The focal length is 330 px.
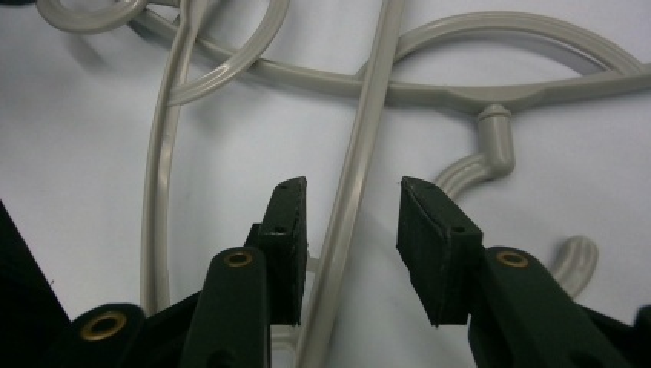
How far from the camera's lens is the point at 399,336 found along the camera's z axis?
12.6 cm

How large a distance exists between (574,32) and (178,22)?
198 millimetres

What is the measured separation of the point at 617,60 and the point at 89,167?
25.1cm

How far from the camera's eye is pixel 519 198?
0.445ft

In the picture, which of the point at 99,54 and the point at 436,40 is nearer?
the point at 436,40

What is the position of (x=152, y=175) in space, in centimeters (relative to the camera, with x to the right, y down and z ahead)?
(-8.0, -0.4, 15.4)

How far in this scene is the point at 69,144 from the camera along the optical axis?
177mm

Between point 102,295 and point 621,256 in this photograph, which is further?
point 102,295

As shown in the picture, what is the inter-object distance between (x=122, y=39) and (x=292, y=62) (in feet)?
0.360

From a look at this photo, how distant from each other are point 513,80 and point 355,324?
0.423 feet

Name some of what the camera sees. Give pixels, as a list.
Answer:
- hanger bar [349,207]

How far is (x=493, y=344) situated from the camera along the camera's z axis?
62mm

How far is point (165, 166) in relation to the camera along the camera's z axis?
0.157m

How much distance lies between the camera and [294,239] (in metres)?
0.075

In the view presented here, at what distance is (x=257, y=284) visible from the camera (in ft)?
0.202

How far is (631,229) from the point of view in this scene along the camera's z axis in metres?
0.126

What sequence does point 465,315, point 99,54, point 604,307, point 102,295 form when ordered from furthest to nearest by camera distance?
1. point 99,54
2. point 102,295
3. point 604,307
4. point 465,315

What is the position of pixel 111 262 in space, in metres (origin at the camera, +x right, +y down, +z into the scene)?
(-0.097, 0.036, 0.151)
